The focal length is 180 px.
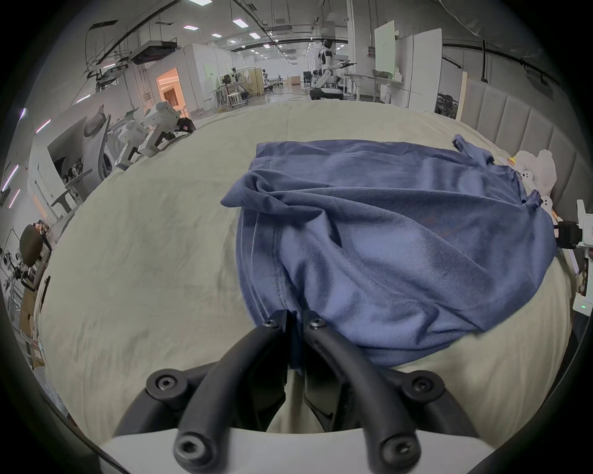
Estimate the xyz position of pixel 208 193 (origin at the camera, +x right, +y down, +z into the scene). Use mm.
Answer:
(-106, -53, 188)

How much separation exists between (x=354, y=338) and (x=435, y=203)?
0.494 ft

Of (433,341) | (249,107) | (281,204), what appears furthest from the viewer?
(249,107)

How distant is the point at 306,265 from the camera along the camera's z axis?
11.3cm

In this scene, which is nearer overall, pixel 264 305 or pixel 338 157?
pixel 264 305

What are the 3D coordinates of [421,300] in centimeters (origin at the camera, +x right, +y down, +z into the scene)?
(8.2, 4.1, 9.1)

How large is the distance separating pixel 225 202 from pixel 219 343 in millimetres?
109

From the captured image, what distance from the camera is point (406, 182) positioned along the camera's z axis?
0.566ft

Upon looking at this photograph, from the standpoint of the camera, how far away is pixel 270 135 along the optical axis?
30.1 cm

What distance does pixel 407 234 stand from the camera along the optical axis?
109 millimetres

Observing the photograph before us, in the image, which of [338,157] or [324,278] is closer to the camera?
[324,278]

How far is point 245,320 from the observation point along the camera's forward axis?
9.7cm

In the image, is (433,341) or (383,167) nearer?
(433,341)

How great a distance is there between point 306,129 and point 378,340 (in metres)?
0.36

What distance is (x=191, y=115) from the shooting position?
457.3 cm

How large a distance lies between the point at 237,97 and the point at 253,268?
5.65 meters

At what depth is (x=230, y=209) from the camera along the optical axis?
0.535ft

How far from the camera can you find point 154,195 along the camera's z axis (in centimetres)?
21.1

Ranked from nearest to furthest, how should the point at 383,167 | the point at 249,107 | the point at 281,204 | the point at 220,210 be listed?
the point at 281,204 < the point at 220,210 < the point at 383,167 < the point at 249,107

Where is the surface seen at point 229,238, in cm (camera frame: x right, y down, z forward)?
(-5.6, 0.1, 13.9)

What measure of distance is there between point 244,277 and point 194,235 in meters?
0.07

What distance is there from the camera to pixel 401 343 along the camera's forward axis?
0.257ft

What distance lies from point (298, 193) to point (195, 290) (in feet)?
0.35
